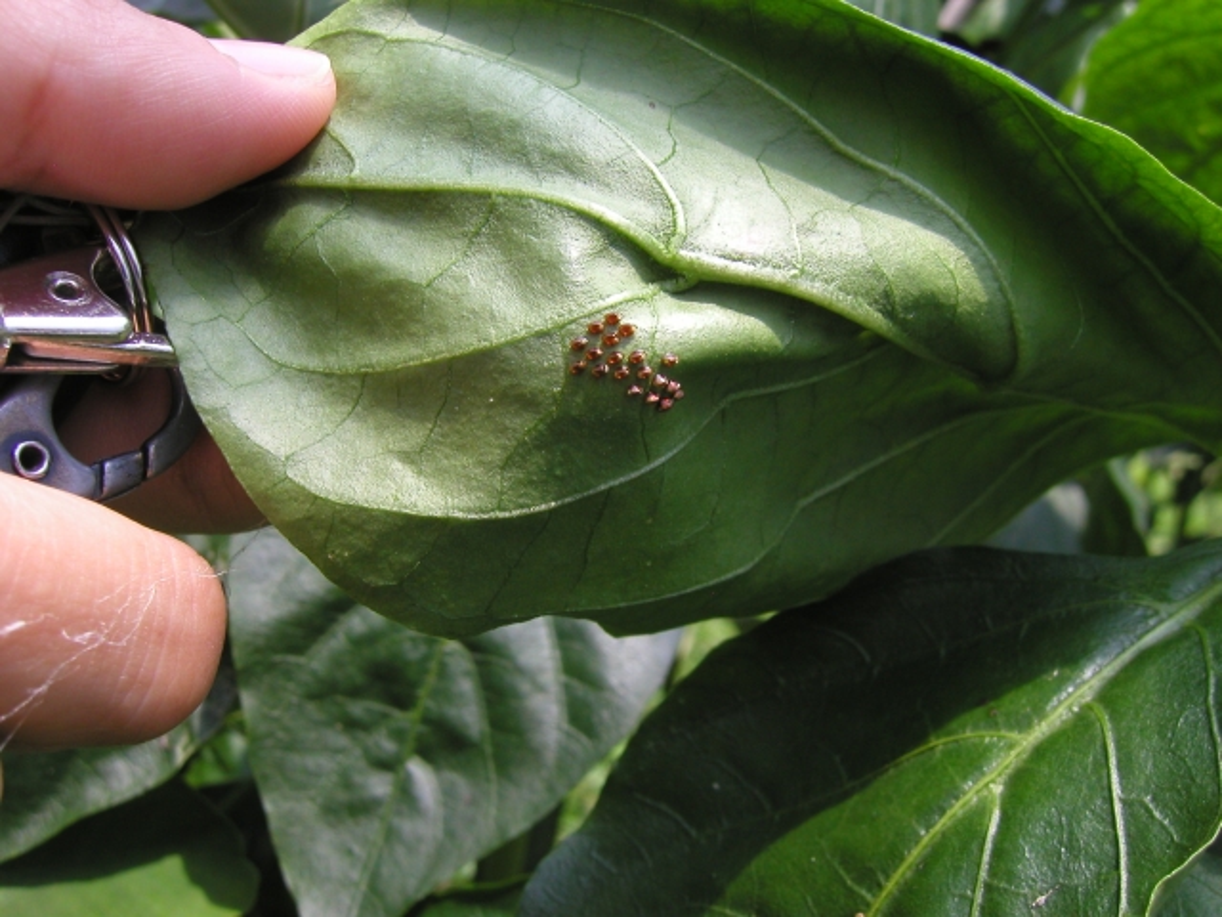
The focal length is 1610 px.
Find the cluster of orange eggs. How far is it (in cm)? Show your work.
Pixel: (625, 363)
Opposite edges: (581, 337), (680, 398)
Size in the image = sqrt((680 - 581)^2 + (398 - 337)^2) = 116 px
Real size: about 1.0 cm
Distance from the camera = focal length * real size / size in the image = 1610 * 1.0 / 116 = 13.9 cm
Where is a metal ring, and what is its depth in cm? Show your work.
Pixel: (125, 264)
Opposite edges: (104, 207), (151, 331)
Size in the image = sqrt((151 - 104)^2 + (331 - 207)^2) = 133 px
Real size: about 1.3 cm
Distance from the camera = focal length * real size / size in the image = 1610 * 1.3 / 133 = 15.7 cm
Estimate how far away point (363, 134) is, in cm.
15.1
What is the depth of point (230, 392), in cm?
14.7
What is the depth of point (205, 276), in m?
0.153
